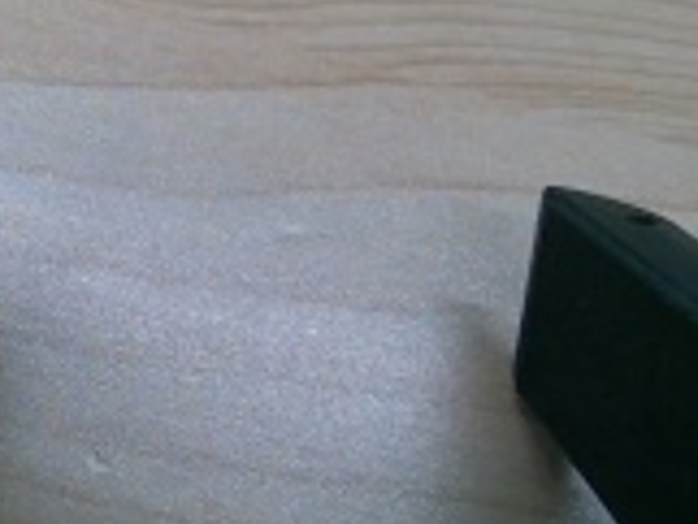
Query: Tell me the distance between the camera and the surface at x=691, y=110.
Result: 17.2 centimeters
Query: Does the surface at x=591, y=97 lie farther from the camera than the surface at x=23, y=313? Write 1 for yes and 0 for no.
Result: 1
Query: Guess how far the surface at x=405, y=214 is from the lens.
Result: 15.5 centimeters
Query: Check whether the distance from the camera to the surface at x=192, y=439 exceeds 30 centimeters. Write 1 for yes and 0 for no.
Result: 0
Query: Judge whether the surface at x=483, y=374 lies more than 7.5 centimeters away from the camera. Write 1 for yes and 0 for no.
Result: 1
Query: depth of the surface at x=153, y=365
Result: 13.8 centimeters
Query: Report the point-to-point distance between the surface at x=153, y=365 and the surface at x=591, y=97.
Result: 8.8 centimeters
